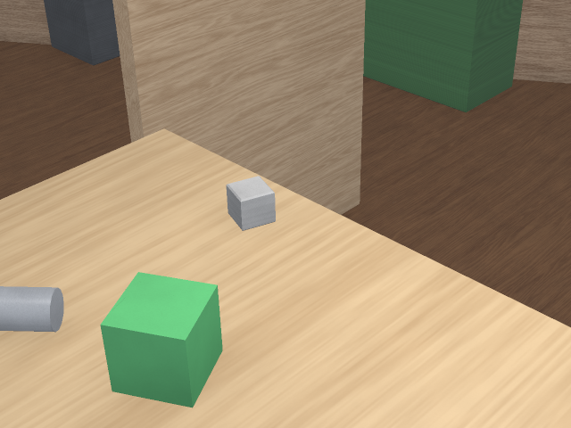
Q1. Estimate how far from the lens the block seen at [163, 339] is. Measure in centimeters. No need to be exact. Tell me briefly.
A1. Roughly 46 cm from the viewpoint.

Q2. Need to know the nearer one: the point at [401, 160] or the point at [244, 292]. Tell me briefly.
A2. It looks like the point at [244, 292] is nearer.

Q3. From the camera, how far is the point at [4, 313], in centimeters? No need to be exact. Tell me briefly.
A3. Depth: 52 cm.

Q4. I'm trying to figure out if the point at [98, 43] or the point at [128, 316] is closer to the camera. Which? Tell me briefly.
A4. The point at [128, 316] is nearer the lens.

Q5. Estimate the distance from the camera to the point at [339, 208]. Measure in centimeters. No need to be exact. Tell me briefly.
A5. That's 205 cm.

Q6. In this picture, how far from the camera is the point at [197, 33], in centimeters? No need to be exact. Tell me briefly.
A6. Roughly 153 cm.

